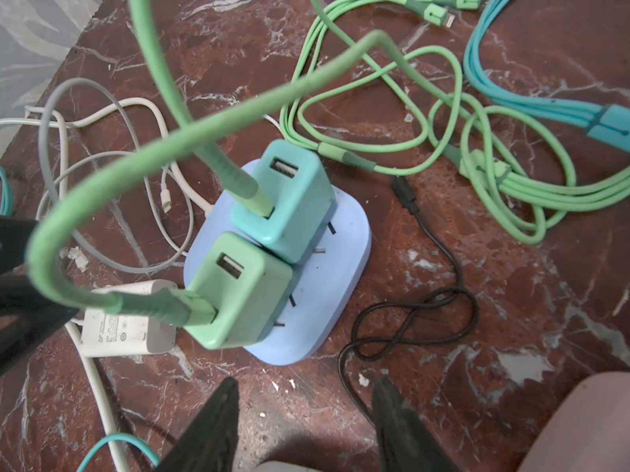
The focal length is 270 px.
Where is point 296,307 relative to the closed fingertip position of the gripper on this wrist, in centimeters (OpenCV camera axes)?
(-0.4, -1.6, 4.6)

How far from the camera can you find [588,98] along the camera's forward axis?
160mm

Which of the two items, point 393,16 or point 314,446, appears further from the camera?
point 393,16

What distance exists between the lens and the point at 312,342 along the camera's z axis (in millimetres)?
135

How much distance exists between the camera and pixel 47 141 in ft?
0.954

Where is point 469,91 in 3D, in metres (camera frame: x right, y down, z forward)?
(0.100, -0.088, 0.180)

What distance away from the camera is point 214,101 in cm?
24.1

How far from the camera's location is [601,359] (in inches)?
5.11

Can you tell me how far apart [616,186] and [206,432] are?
203 mm

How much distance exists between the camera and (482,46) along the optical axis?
0.186m

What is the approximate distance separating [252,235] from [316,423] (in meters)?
0.114

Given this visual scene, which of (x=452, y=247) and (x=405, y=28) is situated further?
(x=405, y=28)

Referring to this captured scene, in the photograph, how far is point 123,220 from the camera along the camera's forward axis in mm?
232

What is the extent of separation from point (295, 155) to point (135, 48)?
0.323 metres

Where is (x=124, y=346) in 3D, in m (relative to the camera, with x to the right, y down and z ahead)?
(-0.125, 0.067, 0.167)

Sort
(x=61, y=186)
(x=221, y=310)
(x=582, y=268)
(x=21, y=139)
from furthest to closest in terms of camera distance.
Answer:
(x=21, y=139) → (x=61, y=186) → (x=582, y=268) → (x=221, y=310)

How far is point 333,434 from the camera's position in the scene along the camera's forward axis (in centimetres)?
14.8

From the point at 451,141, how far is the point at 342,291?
0.380 feet

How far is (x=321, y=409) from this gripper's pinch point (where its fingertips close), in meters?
0.073

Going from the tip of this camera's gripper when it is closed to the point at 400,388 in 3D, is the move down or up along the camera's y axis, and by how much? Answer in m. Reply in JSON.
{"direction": "down", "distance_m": 0.027}

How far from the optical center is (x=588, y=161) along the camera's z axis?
0.152 metres

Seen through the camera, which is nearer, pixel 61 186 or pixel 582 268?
pixel 582 268

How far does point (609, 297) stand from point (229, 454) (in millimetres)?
180

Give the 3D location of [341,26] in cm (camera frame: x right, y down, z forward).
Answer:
(2.1, -16.2, 22.3)

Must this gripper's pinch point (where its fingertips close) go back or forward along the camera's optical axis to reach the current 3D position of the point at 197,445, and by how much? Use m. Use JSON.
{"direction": "back", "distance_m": 0.031}

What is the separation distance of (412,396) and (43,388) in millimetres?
286

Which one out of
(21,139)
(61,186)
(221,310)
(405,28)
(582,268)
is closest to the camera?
(221,310)
